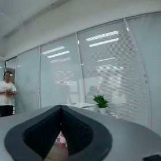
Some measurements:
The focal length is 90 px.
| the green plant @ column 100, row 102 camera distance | 4.5 feet |
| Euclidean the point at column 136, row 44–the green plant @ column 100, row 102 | 4.0 feet |
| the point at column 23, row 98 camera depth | 7.3 feet |
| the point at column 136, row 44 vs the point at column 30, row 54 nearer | the point at column 136, row 44 |
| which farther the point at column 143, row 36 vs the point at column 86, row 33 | the point at column 86, row 33 |
